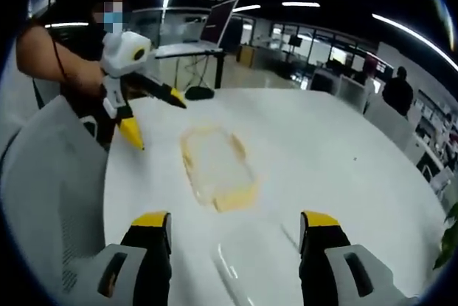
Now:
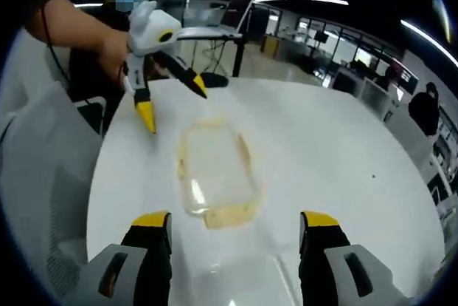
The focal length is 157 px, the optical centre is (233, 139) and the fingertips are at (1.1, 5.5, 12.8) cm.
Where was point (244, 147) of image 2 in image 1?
[238, 145]
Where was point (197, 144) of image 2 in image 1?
[197, 146]
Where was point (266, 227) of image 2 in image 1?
[267, 207]
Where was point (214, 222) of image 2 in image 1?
[222, 205]
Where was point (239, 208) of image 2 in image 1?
[241, 194]
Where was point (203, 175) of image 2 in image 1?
[207, 170]
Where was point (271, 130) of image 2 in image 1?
[258, 130]
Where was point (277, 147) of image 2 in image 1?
[266, 143]
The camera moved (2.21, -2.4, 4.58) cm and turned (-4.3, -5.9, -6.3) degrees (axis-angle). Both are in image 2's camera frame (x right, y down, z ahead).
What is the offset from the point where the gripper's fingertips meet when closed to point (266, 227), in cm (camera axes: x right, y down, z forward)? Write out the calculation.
Match in image 1: (267, 207)
Lens distortion: too large to triangulate
Depth by eye ~ 18.3 cm
Right of the camera ~ 4.4 cm
Down from the camera ~ 11.7 cm
From the fingertips = (right, down, depth) - fingertips = (4.4, 11.7, 18.3) - (1.1, 5.5, 12.8) = (3.3, 6.2, 5.5) cm
Would closing now pinch that exact spot? no
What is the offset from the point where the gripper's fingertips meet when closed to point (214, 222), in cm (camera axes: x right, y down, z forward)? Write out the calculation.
Match in image 1: (222, 205)
Lens distortion: too large to triangulate
Depth by eye ~ 17.8 cm
Right of the camera ~ -2.5 cm
Down from the camera ~ 10.4 cm
From the fingertips = (right, down, depth) - fingertips = (-2.5, 10.4, 17.8) - (1.1, 5.5, 12.8) = (-3.6, 4.9, 5.0) cm
Would closing now pinch that exact spot? no
